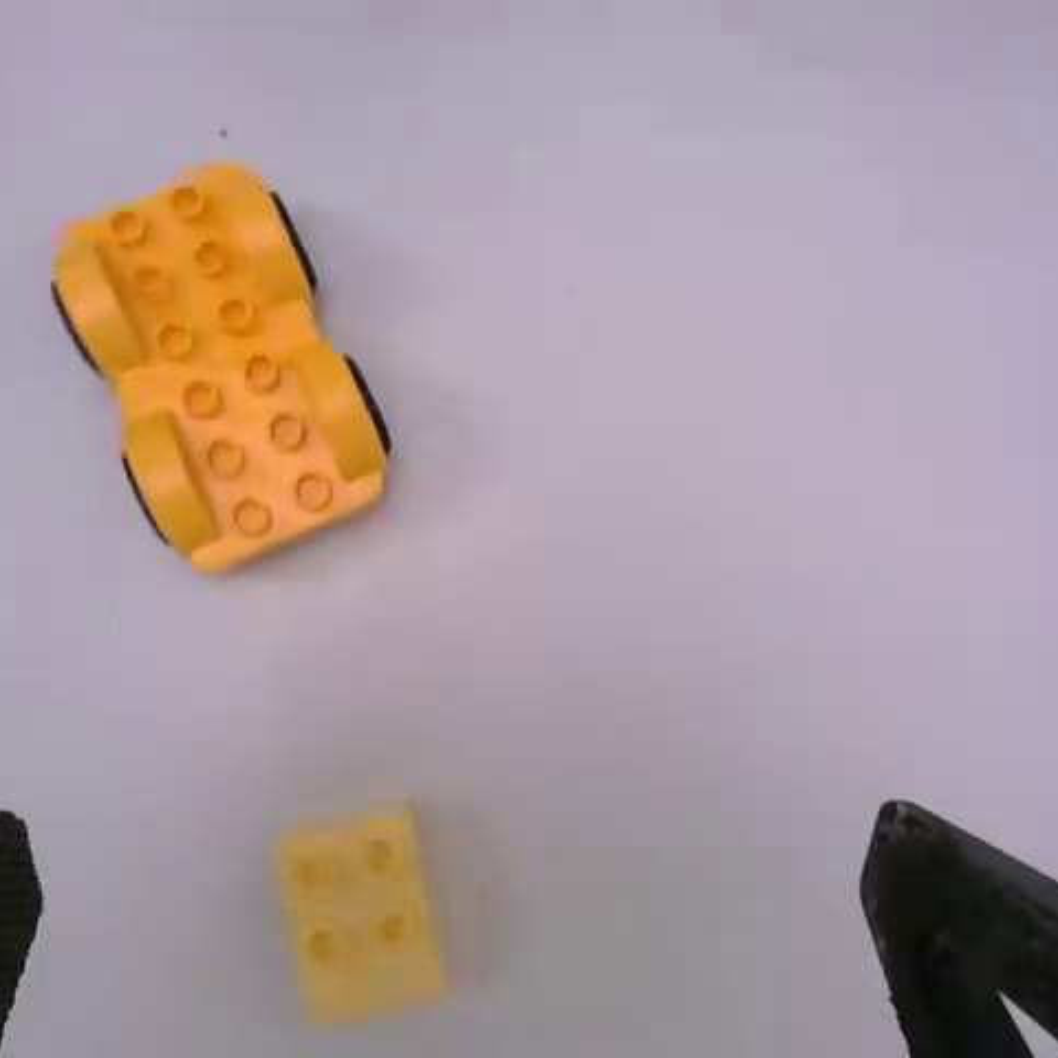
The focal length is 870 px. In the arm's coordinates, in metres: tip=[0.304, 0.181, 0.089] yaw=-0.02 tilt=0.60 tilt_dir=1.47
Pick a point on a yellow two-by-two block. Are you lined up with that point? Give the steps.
Yellow two-by-two block: at (362, 913)
Where the gripper would land, going straight down: (424, 750)
Gap right in the picture ~ -0.014 m
Gap up in the picture ~ -0.034 m
Picture right, in the arm's axes = (cos(yaw), sin(yaw)) = (cos(-0.02), sin(-0.02)) = (1.000, -0.020)
Picture up, in the arm's axes = (-sin(yaw), cos(yaw)) = (0.020, 1.000)
Move = gap right * picture right + gap up * picture up = -0.014 * (1.000, -0.020) + (-0.034) * (0.020, 1.000) = (-0.015, -0.034) m
New position = tip + move = (0.304, 0.181) + (-0.015, -0.034) = (0.289, 0.147) m
Distance to move = sqrt((-0.015)**2 + (-0.034)**2) = 0.037 m
Lined up (within 0.02 m)? 0.037 >= 0.02, so no
